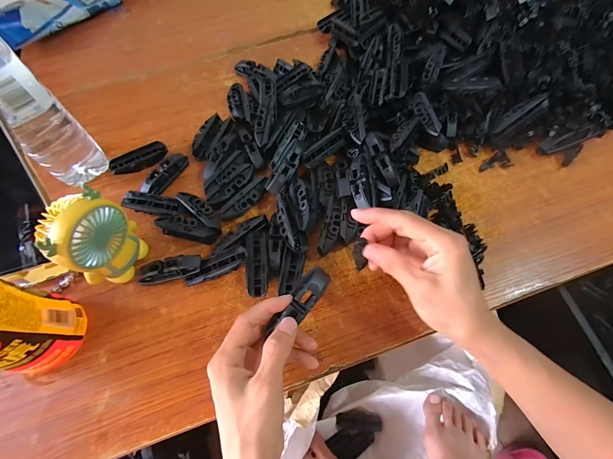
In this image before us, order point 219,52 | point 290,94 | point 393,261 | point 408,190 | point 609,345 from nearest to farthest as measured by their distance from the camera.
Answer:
point 393,261
point 408,190
point 290,94
point 219,52
point 609,345

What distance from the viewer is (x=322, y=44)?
20.46 inches

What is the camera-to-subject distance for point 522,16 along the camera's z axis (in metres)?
0.41

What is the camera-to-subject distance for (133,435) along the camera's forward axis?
270mm

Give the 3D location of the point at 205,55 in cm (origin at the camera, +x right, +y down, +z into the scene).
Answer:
(-16.8, -29.0, 50.9)

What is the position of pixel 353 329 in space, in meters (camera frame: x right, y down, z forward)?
(0.047, 0.100, 0.305)

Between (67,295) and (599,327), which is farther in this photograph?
(599,327)

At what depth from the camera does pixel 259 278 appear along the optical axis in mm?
317

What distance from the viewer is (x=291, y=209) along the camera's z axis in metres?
0.34

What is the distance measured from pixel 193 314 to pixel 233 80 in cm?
36.2

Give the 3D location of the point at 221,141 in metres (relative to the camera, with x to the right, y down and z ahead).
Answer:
(-0.108, -0.113, 0.391)

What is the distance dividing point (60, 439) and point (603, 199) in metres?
0.61

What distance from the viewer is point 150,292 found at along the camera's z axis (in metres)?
0.33

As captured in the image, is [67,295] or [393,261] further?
[67,295]

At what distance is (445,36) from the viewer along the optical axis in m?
0.46

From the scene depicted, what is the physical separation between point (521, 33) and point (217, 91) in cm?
43.4

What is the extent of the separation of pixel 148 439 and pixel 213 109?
410 millimetres

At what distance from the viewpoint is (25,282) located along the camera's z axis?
330 millimetres

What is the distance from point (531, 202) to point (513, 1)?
0.28 m

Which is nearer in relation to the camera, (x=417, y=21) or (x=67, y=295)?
(x=67, y=295)

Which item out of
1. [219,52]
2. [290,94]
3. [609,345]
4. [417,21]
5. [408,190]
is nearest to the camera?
[408,190]

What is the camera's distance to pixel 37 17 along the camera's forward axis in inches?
20.09

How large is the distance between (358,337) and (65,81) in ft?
1.96
